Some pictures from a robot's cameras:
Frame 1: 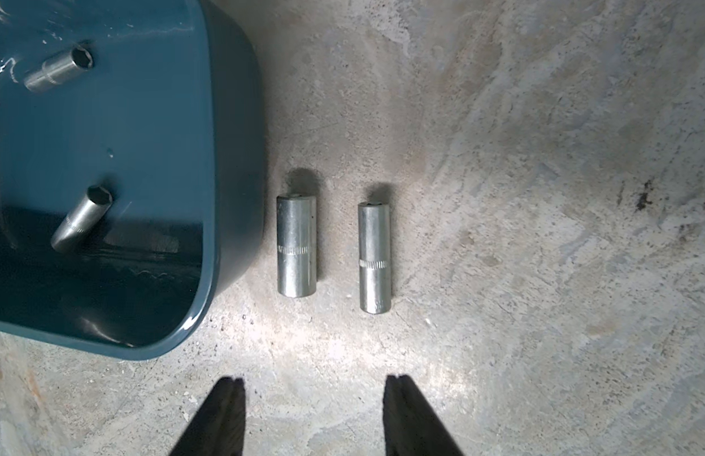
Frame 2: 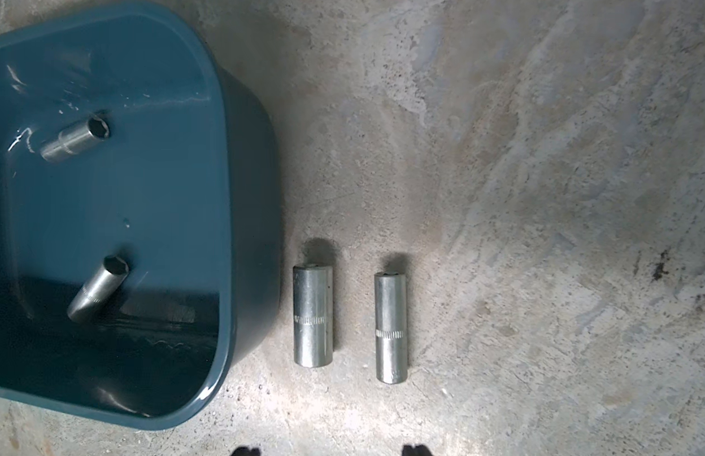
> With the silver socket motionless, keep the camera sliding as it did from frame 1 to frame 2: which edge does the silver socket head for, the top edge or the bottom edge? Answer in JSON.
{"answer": "the bottom edge"}
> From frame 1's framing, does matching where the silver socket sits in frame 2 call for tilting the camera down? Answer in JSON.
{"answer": "no"}
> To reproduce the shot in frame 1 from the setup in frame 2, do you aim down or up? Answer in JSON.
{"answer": "down"}
